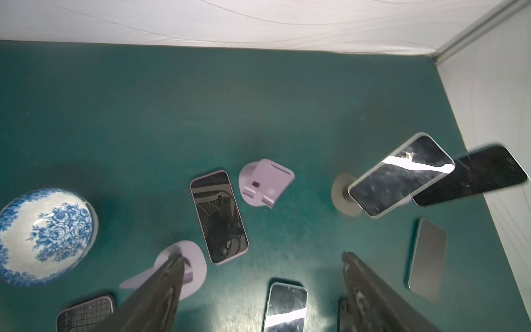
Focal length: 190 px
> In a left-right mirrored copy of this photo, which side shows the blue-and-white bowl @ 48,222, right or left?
Right
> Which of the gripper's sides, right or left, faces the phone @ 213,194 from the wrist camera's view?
Left
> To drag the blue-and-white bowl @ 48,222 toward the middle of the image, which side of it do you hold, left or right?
Right
